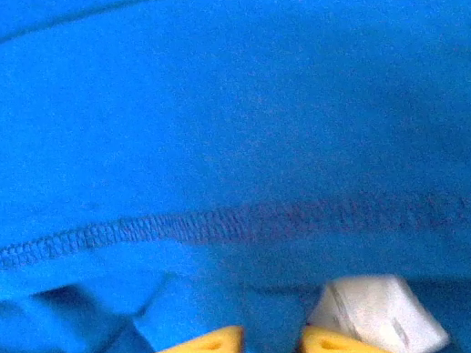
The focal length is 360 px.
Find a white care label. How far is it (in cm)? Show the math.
Location: (375, 309)
Endpoints: (325, 290), (446, 332)
Size in pixels = √((446 − 325)² + (332 − 290)²) = 128 px
True size ≈ 2.9 cm
Distance = focal length × true size / size in pixels = 360 × 2.9 / 128 = 8.2 cm
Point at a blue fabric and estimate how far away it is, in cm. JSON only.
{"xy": [199, 155], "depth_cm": 9.2}
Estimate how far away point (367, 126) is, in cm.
8.3
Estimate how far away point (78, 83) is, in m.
0.099
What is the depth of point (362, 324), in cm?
8.6
